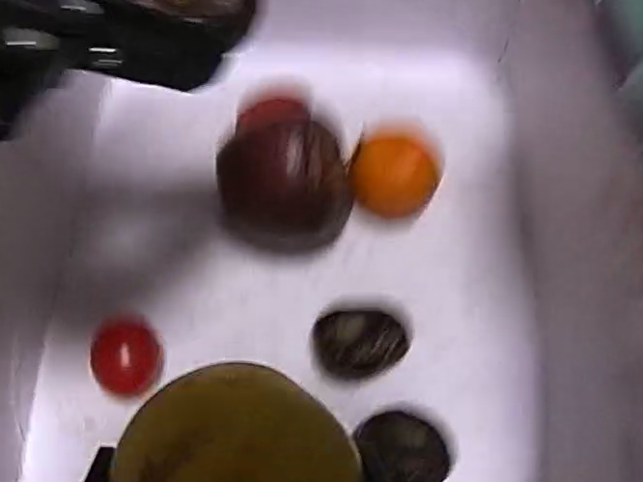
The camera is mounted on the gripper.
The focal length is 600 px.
The direction from the tomato located at (125, 349) to the fruit located at (237, 480) in the image: down or up?
=> down
Answer right or left: where is the fruit located at (237, 480) relative to the tomato located at (125, 349) in the photo?
=> right
Is the tomato located at (125, 349) less than 0.07 meters wide?
=> yes
